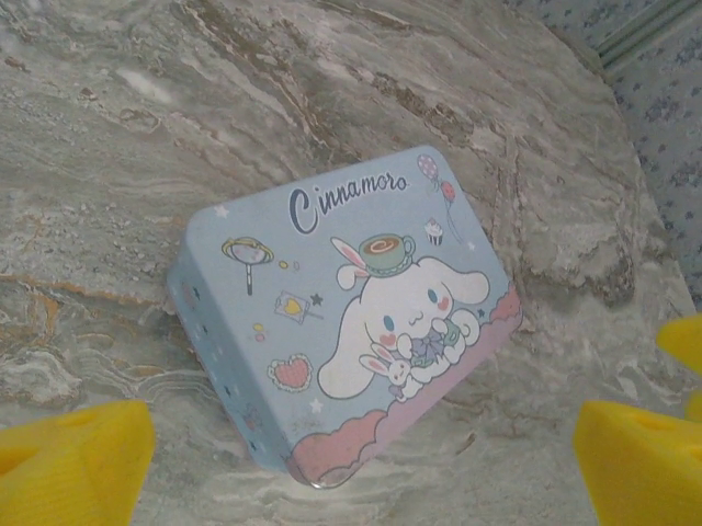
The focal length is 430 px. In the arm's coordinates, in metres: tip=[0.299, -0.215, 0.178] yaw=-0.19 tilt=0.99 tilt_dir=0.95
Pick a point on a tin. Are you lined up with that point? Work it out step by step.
Tin: at (340, 307)
Going straight down, the gripper lands at: (196, 441)
Gap right in the image ≈ 0.041 m
Gap up in the image ≈ 0.058 m
Image right, in the arm's axes = (cos(yaw), sin(yaw)) = (cos(-0.19), sin(-0.19)) = (0.982, -0.189)
Image up, in the arm's axes = (-sin(yaw), cos(yaw)) = (0.189, 0.982)
Move = gap right × image right + gap up × image up = 0.041 × (0.982, -0.189) + 0.058 × (0.189, 0.982) = (0.051, 0.049) m
Goal = tip + move = (0.299, -0.215) + (0.051, 0.049) = (0.350, -0.166) m
Distance to move = √(0.051² + 0.049²) = 0.071 m
Lined up (within 0.02 m)? 0.071 ≥ 0.02, so no
